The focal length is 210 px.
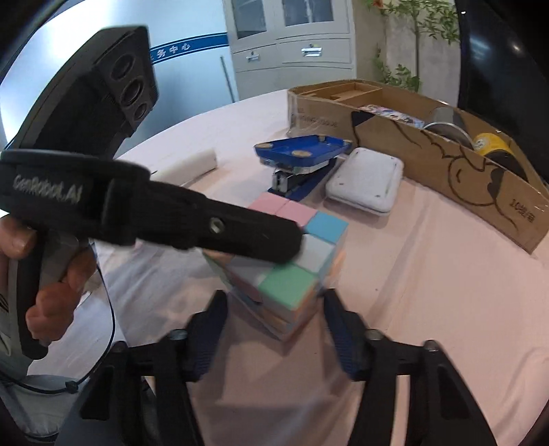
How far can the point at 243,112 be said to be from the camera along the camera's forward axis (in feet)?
1.722

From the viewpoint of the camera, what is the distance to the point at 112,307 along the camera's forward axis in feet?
0.525

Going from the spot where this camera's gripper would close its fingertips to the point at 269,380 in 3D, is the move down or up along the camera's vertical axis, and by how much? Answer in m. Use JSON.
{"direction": "down", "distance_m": 0.059}

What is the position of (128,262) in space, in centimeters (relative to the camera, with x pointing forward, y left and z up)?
(19.9, 16.9, -3.1)

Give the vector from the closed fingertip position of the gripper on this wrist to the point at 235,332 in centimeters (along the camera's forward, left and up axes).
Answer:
(1.2, 3.0, -3.5)

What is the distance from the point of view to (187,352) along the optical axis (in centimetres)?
7.0

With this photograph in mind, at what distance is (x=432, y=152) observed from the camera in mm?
192

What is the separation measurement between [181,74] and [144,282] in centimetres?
159.2

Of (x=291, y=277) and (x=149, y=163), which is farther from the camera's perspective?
(x=149, y=163)

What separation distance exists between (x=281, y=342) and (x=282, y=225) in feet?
0.296

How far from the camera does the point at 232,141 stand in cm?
36.4

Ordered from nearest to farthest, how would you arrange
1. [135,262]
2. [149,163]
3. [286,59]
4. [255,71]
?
[135,262]
[149,163]
[286,59]
[255,71]

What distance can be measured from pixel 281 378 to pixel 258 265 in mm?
83

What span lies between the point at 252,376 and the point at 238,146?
1.111 feet

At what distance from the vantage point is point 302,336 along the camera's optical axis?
0.134 meters

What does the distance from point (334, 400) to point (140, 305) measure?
0.590 ft

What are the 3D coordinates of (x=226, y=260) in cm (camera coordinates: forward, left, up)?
(9.9, 2.3, -1.2)

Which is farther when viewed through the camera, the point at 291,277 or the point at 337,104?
the point at 337,104

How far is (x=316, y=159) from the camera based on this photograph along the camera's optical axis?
0.184 m

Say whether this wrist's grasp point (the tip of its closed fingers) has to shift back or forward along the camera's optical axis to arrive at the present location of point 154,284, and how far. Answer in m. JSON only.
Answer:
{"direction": "forward", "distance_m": 0.046}

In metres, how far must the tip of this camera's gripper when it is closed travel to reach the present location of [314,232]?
0.049

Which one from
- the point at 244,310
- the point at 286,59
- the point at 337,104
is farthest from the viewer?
the point at 286,59

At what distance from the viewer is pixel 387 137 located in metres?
0.227

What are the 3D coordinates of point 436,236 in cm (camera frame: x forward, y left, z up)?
(17.6, -17.3, -0.1)

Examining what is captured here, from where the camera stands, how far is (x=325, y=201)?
225 millimetres

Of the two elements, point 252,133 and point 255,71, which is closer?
point 252,133

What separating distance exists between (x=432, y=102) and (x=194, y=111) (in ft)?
5.029
